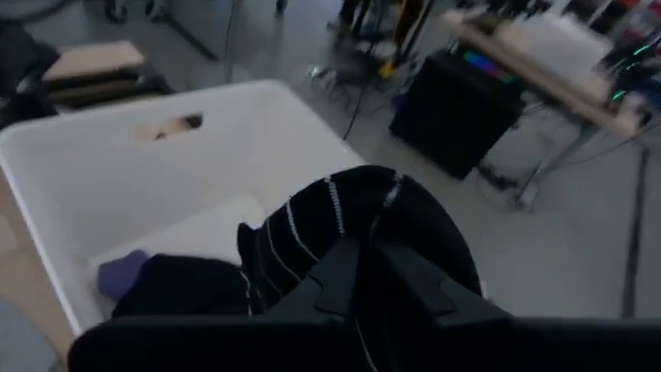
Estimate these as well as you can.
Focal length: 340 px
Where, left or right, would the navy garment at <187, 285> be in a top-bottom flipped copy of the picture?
left
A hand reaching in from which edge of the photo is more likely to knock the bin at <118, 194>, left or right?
left
